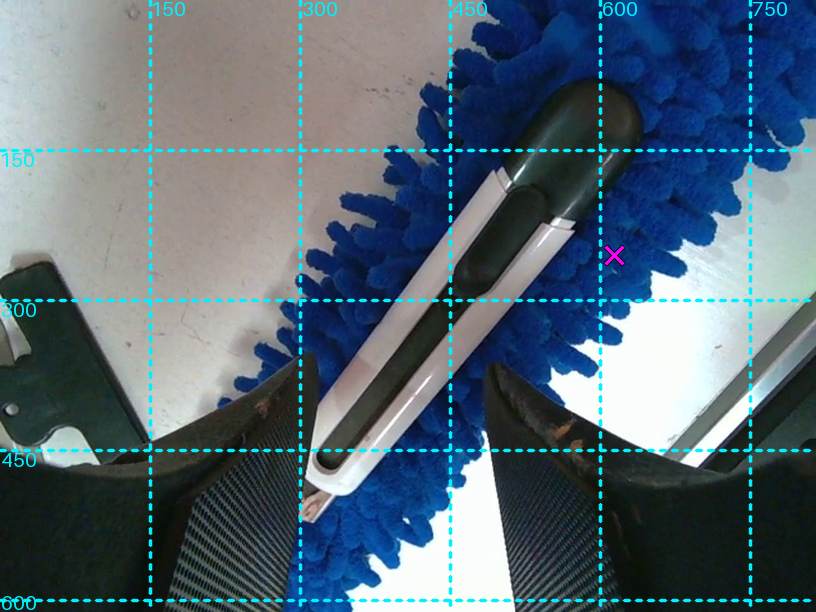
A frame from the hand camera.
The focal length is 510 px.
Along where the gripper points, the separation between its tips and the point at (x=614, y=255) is two centimetres.
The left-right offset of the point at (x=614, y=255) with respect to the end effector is six centimetres right.
